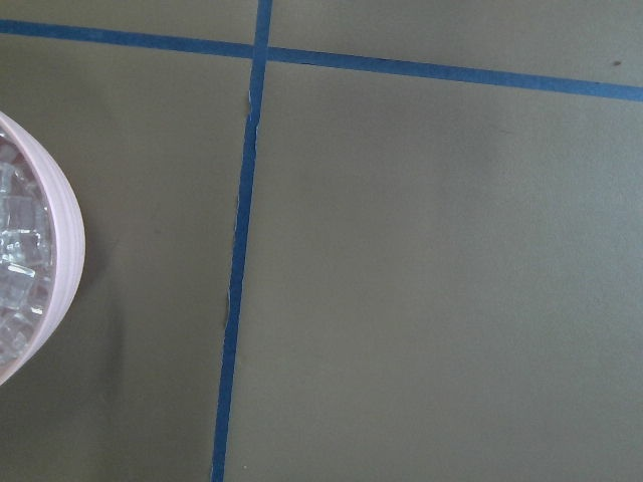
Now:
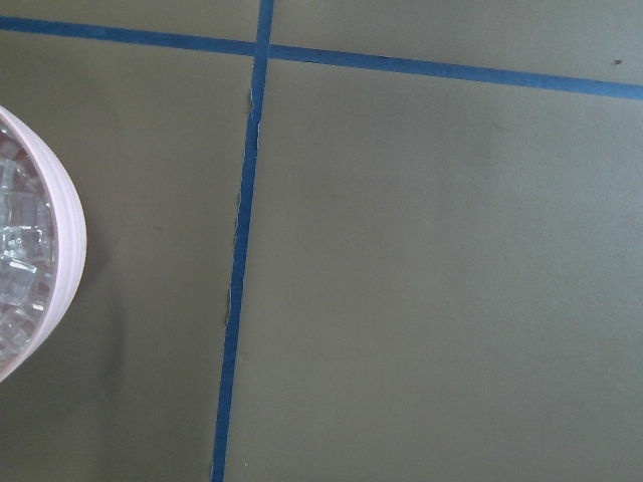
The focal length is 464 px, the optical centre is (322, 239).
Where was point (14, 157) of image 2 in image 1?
[12, 161]
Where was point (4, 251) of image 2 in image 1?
[2, 255]
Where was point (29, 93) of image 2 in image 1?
[27, 97]
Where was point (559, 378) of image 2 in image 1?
[558, 380]
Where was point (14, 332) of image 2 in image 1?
[13, 336]
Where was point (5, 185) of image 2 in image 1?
[3, 189]
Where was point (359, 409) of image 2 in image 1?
[358, 411]
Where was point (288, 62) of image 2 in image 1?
[287, 65]
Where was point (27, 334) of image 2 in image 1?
[26, 338]
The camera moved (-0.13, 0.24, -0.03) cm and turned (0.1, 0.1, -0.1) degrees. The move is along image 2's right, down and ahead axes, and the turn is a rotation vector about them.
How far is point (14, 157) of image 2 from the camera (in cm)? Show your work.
Same point in image 1: (12, 161)
Lens distortion: small
With the camera's turn undone = (12, 161) rotated by (-0.1, -0.1, 0.1) degrees = (11, 161)
Shift in y = 161 − 157 = 4 px, too small to triangulate
Depth ≈ 30.2 cm
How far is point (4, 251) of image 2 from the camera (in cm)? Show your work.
Same point in image 1: (2, 255)
Lens distortion: small
With the camera's turn undone = (2, 255) rotated by (-0.1, -0.1, 0.1) degrees = (1, 255)
Shift in y = 255 − 251 = 4 px, too small to triangulate
Depth ≈ 29.1 cm
